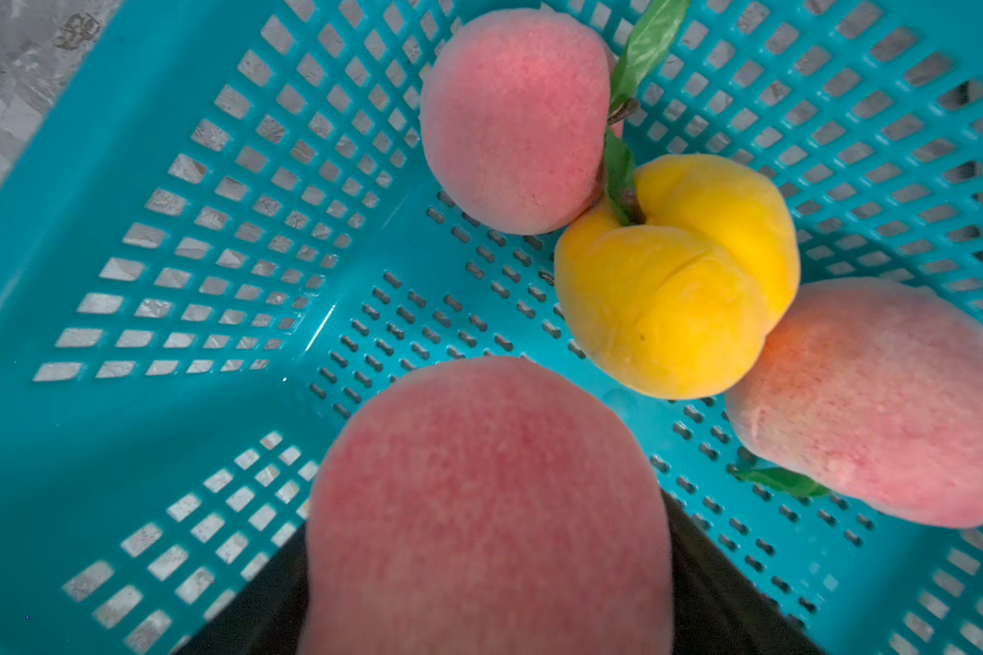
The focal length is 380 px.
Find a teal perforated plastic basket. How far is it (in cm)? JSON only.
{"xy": [219, 257], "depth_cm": 13.1}
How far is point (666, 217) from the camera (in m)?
0.121
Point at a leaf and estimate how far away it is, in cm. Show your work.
Position in the image: (657, 29)
Opposite edges: (633, 30), (669, 50)
Span in the image = √((669 - 633)² + (50 - 30)²) = 41 px
Actual span ≈ 1.4 cm
Distance from the camera = focal length × actual span / span in the image = 380 × 1.4 / 41 = 13.0 cm
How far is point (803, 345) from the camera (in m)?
0.127
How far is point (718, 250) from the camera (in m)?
0.107
